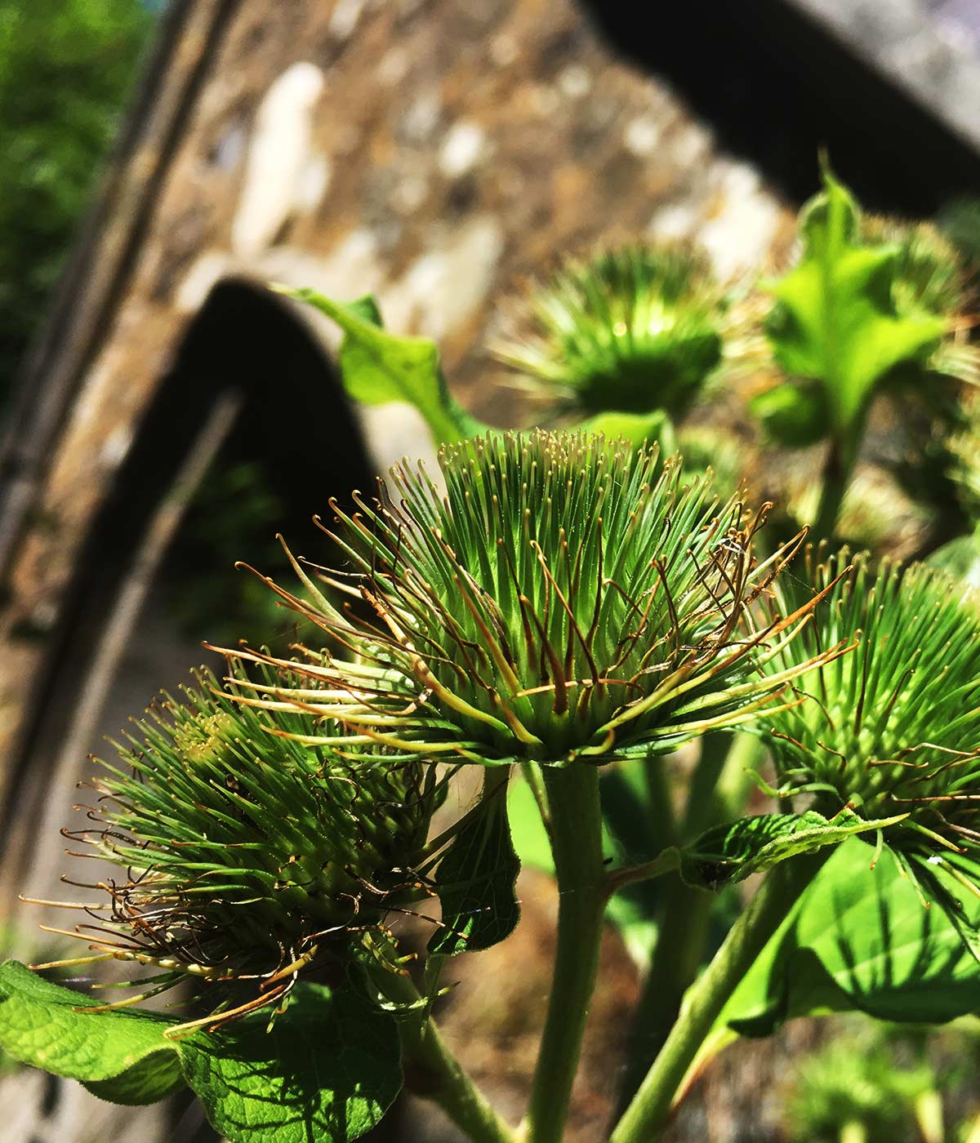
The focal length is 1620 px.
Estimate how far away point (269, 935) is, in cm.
11.0
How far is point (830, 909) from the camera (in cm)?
12.4
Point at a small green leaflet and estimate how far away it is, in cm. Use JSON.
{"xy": [839, 322], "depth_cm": 14.3}
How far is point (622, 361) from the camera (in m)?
0.16
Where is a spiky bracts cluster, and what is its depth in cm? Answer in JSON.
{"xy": [539, 609], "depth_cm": 10.6}
